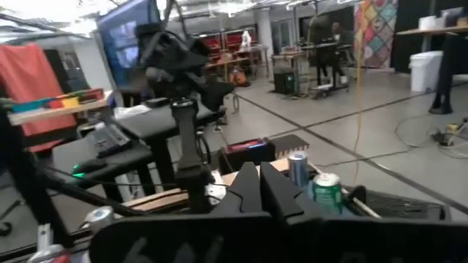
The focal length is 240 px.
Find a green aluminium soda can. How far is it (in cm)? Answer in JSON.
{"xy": [325, 183], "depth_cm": 52.6}
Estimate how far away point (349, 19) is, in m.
5.075
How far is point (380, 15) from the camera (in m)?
4.924
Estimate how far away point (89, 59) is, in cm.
456.2
